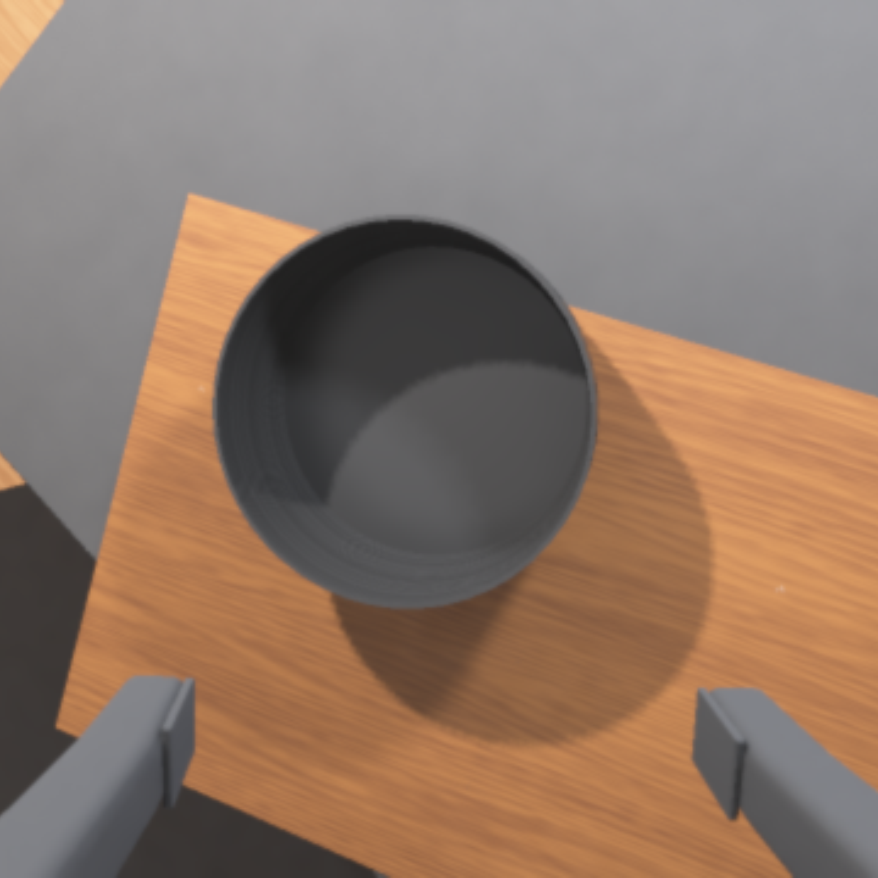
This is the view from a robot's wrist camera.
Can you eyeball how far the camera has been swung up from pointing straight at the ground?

~13 deg

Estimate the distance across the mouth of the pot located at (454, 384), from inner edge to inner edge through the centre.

~6.8 inches

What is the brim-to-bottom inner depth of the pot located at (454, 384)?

~2.9 inches

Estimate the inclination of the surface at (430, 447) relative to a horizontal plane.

~0 deg

